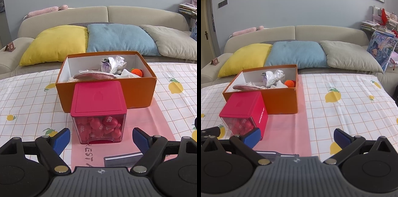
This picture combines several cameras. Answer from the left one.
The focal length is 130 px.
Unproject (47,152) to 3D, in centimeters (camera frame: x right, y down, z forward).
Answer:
(-3.2, 3.4, 7.5)

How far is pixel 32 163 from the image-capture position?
0.061m

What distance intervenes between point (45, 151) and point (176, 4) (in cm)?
188.9

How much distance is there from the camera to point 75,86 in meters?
0.337

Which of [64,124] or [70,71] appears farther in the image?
[70,71]

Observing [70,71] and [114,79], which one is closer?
[114,79]

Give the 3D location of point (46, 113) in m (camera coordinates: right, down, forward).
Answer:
(-0.177, 0.052, 0.428)

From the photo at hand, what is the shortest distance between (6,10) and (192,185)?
1921mm

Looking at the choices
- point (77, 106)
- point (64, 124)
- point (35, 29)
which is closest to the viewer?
point (77, 106)

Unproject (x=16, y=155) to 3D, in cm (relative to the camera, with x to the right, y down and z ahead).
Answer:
(-5.1, 3.5, 6.5)

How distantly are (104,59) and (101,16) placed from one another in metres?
0.950

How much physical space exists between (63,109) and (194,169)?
0.403 metres

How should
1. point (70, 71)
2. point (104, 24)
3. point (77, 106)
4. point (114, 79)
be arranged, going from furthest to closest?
1. point (104, 24)
2. point (70, 71)
3. point (114, 79)
4. point (77, 106)

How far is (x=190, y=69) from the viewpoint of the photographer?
1.980ft

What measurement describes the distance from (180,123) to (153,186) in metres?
0.395

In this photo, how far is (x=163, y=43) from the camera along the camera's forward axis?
2.170 feet

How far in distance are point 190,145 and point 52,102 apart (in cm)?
45.6

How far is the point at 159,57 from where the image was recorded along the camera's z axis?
0.705 meters

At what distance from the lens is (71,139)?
13.84 inches

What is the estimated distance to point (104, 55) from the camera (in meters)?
0.518

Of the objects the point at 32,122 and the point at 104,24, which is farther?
the point at 104,24

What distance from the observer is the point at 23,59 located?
2.254 ft

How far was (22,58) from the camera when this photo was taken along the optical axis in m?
0.689
